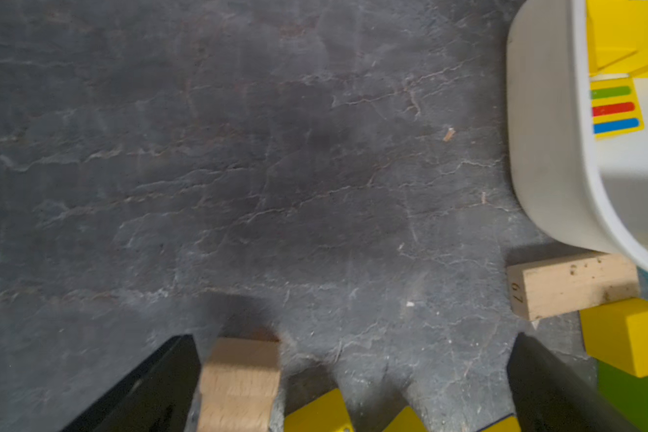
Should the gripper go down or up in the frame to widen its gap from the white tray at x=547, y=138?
down
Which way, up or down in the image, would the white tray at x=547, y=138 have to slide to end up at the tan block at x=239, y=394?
down
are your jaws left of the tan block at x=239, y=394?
nope
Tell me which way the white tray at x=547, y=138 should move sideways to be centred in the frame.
left
